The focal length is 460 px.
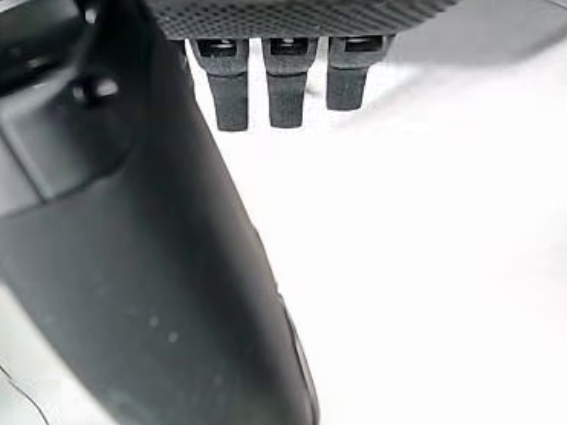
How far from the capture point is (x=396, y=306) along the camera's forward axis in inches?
30.45

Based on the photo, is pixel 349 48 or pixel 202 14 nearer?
pixel 202 14

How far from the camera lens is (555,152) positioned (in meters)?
0.60

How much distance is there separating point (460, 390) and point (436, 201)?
0.28 metres

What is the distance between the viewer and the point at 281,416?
10.3 cm

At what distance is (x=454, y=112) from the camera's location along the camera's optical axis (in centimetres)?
66.2

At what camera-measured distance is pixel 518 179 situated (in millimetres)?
631

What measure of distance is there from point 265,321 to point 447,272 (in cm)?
66.8

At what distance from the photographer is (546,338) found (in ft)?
2.12

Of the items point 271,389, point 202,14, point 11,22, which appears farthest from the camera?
point 271,389

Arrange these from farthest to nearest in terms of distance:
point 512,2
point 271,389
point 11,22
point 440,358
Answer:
point 440,358
point 512,2
point 271,389
point 11,22

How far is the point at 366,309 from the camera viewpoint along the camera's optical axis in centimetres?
80.9

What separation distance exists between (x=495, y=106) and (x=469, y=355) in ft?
1.16

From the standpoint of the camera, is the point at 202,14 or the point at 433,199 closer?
the point at 202,14

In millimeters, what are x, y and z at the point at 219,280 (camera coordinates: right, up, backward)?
(-11, -11, -77)

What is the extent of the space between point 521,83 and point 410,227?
0.25m

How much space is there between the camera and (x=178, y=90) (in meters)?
0.07

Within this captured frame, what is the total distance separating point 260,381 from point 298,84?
9.1cm

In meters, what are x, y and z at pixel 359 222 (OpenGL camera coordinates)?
(0.125, -0.014, -0.786)

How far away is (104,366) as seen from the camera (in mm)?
73

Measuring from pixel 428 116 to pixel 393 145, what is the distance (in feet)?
0.22

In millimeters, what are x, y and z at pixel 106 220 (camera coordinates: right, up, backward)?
(-23, -1, -58)

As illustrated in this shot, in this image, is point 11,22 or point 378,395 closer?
point 11,22
